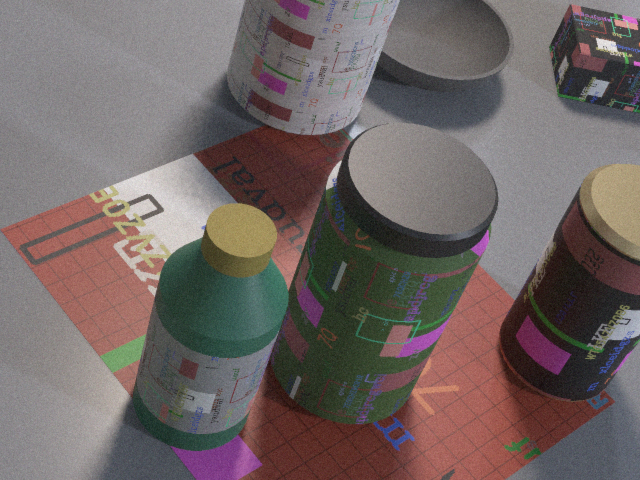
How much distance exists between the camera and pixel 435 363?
663mm

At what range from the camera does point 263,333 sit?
535 mm

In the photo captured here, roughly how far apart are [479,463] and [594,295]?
0.339 ft

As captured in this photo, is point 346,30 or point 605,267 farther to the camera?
point 346,30

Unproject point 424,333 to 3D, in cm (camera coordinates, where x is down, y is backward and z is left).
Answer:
(4.3, -57.0, -4.8)

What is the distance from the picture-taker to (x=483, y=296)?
704 mm

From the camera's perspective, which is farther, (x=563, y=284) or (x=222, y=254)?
(x=563, y=284)

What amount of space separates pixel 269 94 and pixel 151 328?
0.220 metres

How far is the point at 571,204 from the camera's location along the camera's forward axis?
2.004 feet

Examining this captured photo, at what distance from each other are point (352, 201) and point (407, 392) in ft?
0.433

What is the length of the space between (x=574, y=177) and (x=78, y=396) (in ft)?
1.178

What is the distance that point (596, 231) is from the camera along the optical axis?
0.585 meters

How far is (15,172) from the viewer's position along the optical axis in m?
0.680

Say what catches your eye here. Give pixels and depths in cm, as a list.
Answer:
- can (581,293): 60.8 cm
- bottle (211,331): 52.6 cm

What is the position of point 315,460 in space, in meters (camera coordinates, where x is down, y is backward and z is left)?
(0.107, -0.604, 0.002)

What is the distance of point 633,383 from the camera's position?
688 mm

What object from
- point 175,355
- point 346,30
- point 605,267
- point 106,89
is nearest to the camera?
point 175,355

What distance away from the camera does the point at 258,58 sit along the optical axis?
2.364ft
